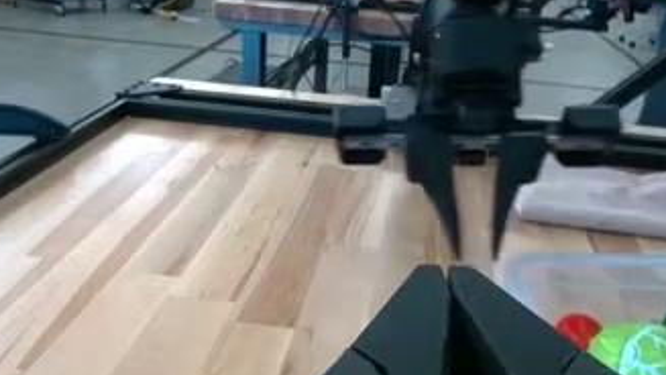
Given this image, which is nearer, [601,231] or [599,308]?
[599,308]

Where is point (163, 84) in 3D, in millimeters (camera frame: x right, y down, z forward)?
(-212, -130, 859)

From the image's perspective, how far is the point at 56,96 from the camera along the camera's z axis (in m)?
3.411

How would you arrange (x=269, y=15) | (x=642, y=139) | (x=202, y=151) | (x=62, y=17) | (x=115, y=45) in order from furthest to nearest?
(x=62, y=17)
(x=115, y=45)
(x=269, y=15)
(x=642, y=139)
(x=202, y=151)

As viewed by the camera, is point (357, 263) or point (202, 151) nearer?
point (357, 263)

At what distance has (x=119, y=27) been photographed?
4927mm

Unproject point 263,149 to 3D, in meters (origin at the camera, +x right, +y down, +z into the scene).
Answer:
(-0.072, -0.040, 0.711)

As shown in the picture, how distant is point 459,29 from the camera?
0.383 m

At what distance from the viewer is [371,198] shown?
0.603 meters

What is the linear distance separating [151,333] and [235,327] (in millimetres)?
48

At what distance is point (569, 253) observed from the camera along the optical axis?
1.635 ft

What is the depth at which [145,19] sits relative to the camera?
5201mm

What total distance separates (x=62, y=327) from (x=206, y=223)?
153 mm

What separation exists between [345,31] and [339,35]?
0.057m

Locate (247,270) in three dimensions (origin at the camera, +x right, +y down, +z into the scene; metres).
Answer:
(-0.058, 0.057, 0.468)

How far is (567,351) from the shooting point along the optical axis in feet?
0.237

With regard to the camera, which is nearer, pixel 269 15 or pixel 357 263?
pixel 357 263

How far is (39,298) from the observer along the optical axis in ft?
1.414

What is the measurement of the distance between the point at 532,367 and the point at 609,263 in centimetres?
46.5

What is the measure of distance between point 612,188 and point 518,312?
1.938 feet

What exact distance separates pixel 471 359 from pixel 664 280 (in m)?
0.472

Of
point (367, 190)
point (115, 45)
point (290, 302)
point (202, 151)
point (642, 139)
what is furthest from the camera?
point (115, 45)

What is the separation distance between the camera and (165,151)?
68.5cm
